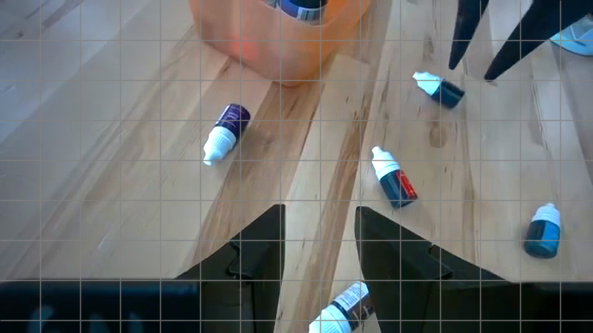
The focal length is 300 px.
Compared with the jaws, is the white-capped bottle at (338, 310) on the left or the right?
Right.
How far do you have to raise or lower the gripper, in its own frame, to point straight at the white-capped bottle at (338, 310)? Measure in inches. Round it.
3 in down.
